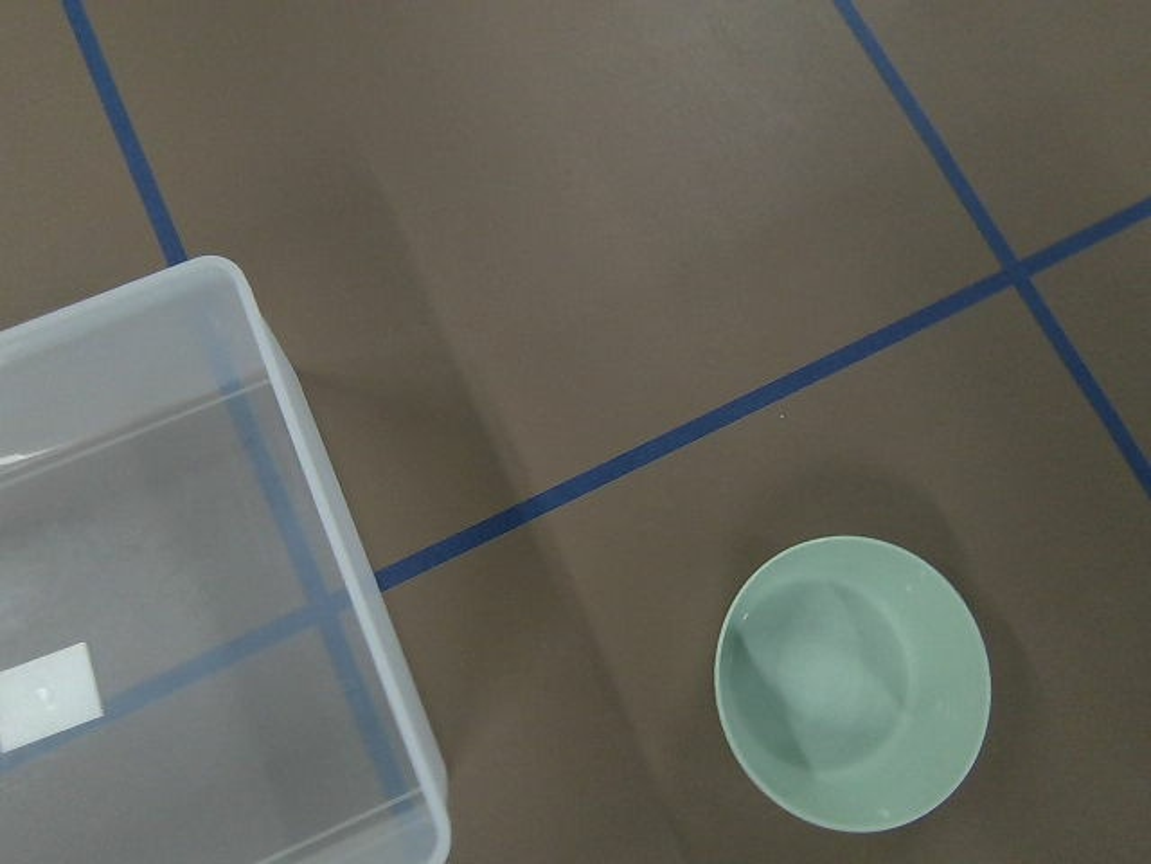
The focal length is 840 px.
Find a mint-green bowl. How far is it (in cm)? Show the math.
Position in the image: (853, 675)
Opposite edges: (716, 684), (990, 684)
Size in the image = 990 − 716 = 274 px
Physical size ≈ 11.9 cm
Distance = focal length × physical size / size in the image = 840 × 11.9 / 274 = 36.5 cm
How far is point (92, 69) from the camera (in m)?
0.452
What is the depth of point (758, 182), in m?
0.456
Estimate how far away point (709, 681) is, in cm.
39.1
